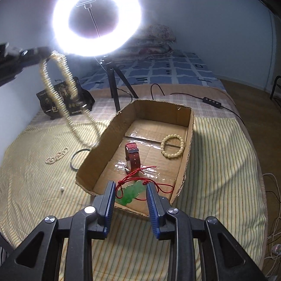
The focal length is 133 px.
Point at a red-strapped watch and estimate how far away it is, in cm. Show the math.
Pixel: (133, 156)
Opposite edges: (130, 142), (134, 170)
Size in the image = √((134 - 130)² + (170 - 142)²) = 28 px
Real size ≈ 5.3 cm
Depth = focal length × real size / size in the image = 133 × 5.3 / 28 = 25.2 cm
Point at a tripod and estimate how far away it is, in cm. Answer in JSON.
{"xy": [112, 82], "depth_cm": 40.1}
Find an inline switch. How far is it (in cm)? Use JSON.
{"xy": [213, 101], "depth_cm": 37.2}
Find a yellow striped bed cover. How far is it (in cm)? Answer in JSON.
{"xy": [218, 177], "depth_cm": 22.7}
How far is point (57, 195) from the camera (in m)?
0.283
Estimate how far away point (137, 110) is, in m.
0.370
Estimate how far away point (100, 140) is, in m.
0.282
